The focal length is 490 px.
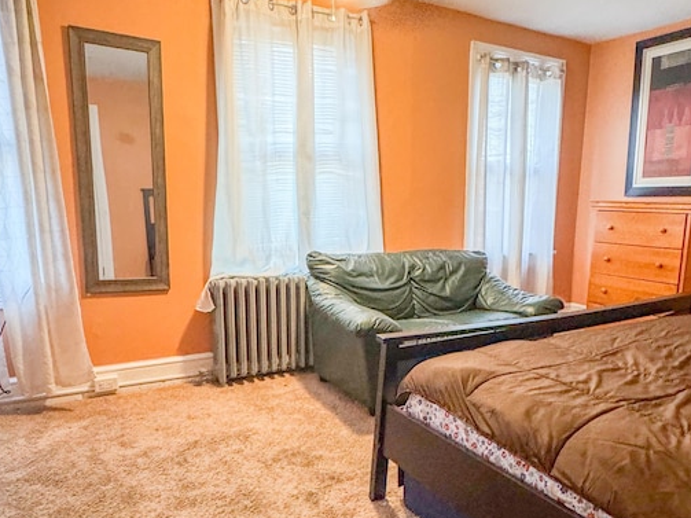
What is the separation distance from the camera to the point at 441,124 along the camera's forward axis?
3.90 m

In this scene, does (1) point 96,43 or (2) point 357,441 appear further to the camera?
(1) point 96,43

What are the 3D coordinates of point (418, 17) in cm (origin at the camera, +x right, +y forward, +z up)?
(56, 371, 183)

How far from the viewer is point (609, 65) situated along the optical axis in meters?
4.38

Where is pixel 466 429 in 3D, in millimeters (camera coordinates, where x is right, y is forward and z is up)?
(368, 1441, -516)

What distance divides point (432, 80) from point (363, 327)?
2288mm

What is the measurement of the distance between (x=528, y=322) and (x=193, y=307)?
2124 millimetres

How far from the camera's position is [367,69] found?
3.47m

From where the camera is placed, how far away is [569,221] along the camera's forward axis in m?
4.70

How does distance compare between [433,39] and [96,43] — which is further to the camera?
[433,39]

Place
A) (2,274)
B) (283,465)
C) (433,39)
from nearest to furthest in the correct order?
(283,465) < (2,274) < (433,39)

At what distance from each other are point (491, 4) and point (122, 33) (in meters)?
2.58

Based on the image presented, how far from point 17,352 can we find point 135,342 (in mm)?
592

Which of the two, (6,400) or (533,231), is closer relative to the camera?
(6,400)

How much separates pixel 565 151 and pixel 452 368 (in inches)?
147

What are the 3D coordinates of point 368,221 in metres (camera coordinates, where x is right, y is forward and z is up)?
(0.18, 3.59, 0.27)

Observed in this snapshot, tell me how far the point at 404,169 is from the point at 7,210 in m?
2.51

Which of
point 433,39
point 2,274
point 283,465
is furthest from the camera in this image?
point 433,39

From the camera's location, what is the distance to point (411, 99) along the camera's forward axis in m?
3.76

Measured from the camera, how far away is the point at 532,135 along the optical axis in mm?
4298

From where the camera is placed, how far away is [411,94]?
3.75 meters

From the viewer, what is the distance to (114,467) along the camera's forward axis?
7.14ft

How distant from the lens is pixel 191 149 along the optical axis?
315 cm
